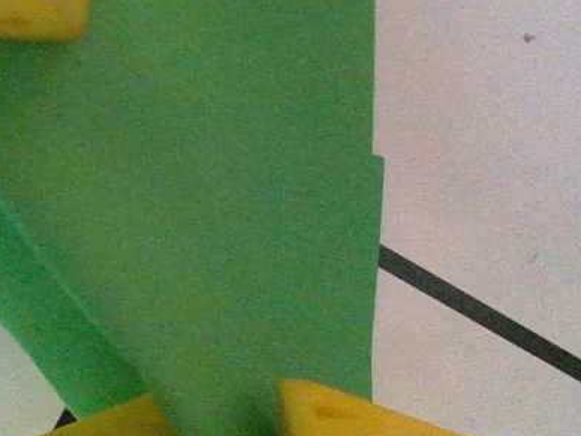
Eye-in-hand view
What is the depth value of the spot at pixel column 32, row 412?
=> Looking through the camera, the spot at pixel column 32, row 412 is about 9.0 cm away.
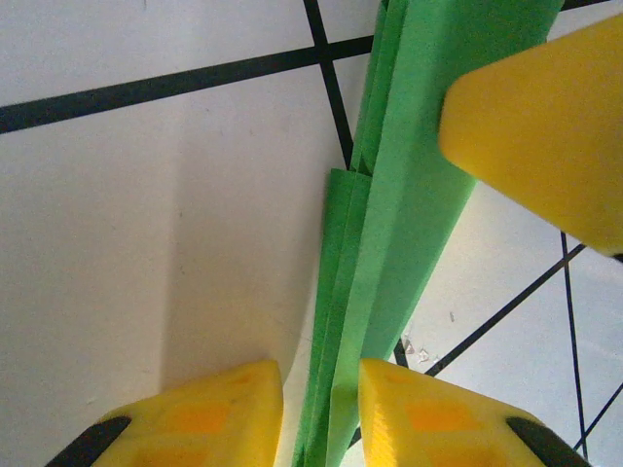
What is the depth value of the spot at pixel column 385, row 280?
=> Looking through the camera, the spot at pixel column 385, row 280 is about 9.3 cm away.
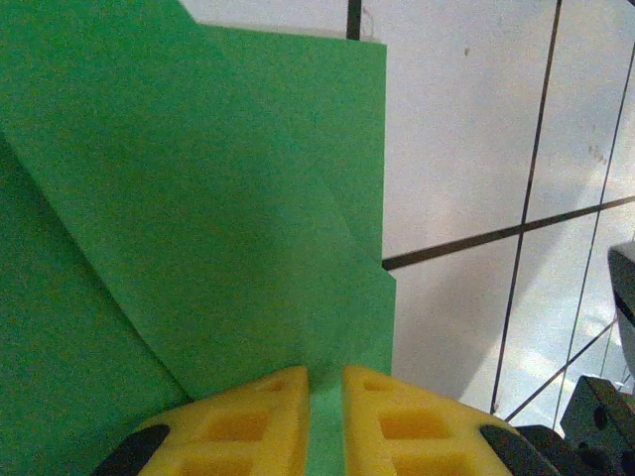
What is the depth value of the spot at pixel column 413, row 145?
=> Looking through the camera, the spot at pixel column 413, row 145 is about 10.2 cm away.
